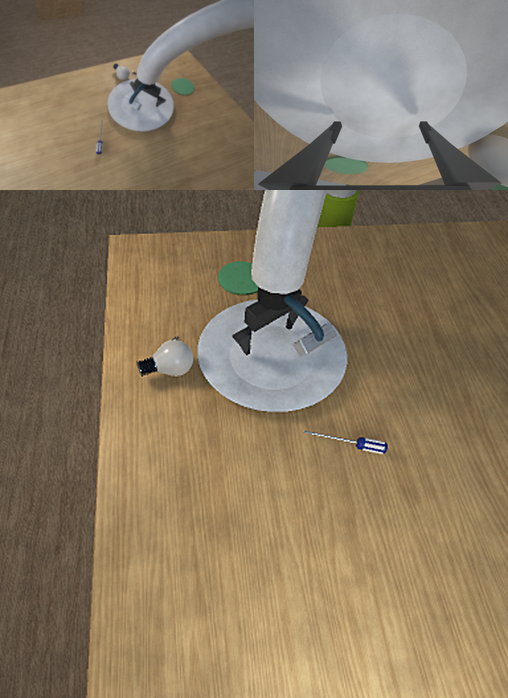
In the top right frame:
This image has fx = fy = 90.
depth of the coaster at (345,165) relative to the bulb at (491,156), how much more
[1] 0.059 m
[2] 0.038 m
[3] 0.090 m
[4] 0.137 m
[3] 0.090 m
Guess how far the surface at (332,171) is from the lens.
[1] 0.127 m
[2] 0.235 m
[2] 0.235 m
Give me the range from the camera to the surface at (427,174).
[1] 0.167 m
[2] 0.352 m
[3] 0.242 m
[3] 0.242 m
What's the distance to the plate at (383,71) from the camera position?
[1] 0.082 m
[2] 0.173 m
[1] 0.082 m
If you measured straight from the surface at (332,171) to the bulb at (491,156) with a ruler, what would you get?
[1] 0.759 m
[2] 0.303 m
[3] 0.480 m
[2] 0.303 m
